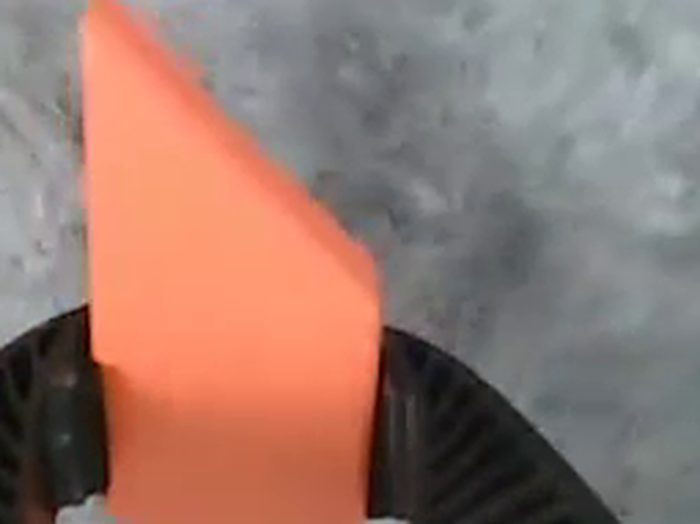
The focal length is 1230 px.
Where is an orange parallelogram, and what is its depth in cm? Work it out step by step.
Pixel: (234, 303)
Edge pixels: (96, 360), (378, 348)
Apparent size = √((378 − 96)² + (360 − 348)²) = 282 px
True size ≈ 2.8 cm
Distance = focal length × true size ÷ apparent size = 1230 × 2.8 ÷ 282 = 12.2 cm
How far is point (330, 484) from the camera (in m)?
0.123
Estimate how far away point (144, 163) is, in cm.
11.1
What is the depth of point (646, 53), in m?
0.141
